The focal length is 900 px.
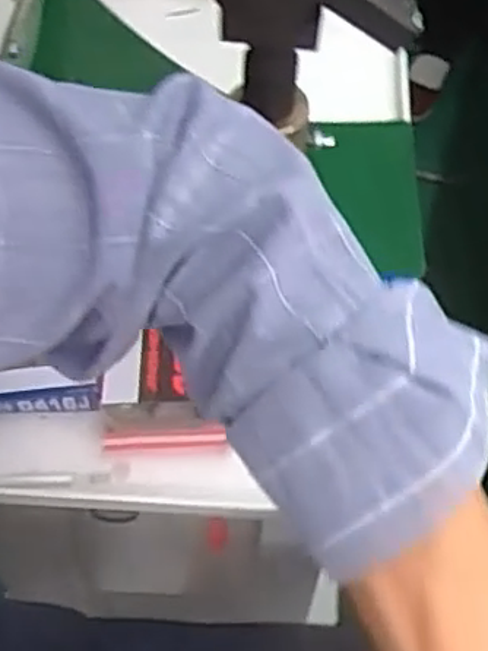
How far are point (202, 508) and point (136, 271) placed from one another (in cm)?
29.9

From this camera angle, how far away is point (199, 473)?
1.845 ft

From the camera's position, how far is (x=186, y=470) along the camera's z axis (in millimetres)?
565

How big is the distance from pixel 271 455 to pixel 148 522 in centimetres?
54.2

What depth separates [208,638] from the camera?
58.3 cm

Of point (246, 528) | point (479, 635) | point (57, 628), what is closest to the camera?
point (479, 635)

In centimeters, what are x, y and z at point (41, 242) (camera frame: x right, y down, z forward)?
(-5.7, -2.4, 25.7)

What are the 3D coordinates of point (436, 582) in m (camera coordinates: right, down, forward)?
(0.053, 0.071, 0.252)

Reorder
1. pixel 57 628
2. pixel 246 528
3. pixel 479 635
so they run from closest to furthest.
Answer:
pixel 479 635
pixel 57 628
pixel 246 528

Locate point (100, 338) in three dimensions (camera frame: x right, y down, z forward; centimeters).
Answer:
(-4.7, 0.4, 29.6)

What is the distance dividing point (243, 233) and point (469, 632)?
131 mm

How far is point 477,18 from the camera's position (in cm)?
162.5

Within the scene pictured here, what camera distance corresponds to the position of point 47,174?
264 mm

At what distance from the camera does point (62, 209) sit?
0.859 feet

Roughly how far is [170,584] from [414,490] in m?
0.586

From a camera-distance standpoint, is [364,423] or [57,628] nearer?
[364,423]

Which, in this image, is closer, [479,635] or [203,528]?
[479,635]

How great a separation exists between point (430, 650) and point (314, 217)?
130 millimetres

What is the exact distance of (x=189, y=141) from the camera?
0.938ft

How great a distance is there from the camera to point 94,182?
0.866 feet

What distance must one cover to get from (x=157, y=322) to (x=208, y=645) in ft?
1.126

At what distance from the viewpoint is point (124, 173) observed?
0.873 feet

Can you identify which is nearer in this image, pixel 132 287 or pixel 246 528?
pixel 132 287
